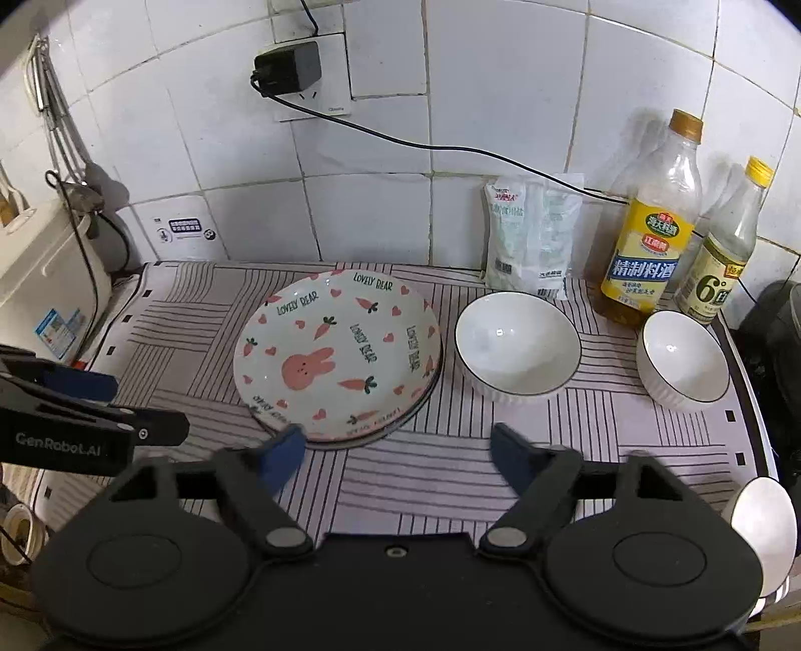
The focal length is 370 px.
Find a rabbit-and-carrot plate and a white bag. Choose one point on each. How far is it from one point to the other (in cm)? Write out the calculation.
Rabbit-and-carrot plate: pixel (340, 350), depth ~ 36.6 cm
White bag: pixel (530, 240), depth ~ 35.8 cm
Offset in the image plane ~ 22.5 cm
Depth offset = 36.6 - 35.8 = 0.8 cm
Straight-line distance = sqrt(offset in the image plane**2 + depth offset**2) = sqrt(22.5**2 + 0.8**2) = 22.5 cm
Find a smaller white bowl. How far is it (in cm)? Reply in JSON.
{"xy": [683, 358], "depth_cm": 32.6}
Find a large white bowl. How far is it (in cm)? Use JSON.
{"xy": [518, 345], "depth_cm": 35.8}
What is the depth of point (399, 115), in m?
0.323
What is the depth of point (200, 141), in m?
0.357
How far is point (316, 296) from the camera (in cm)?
39.7
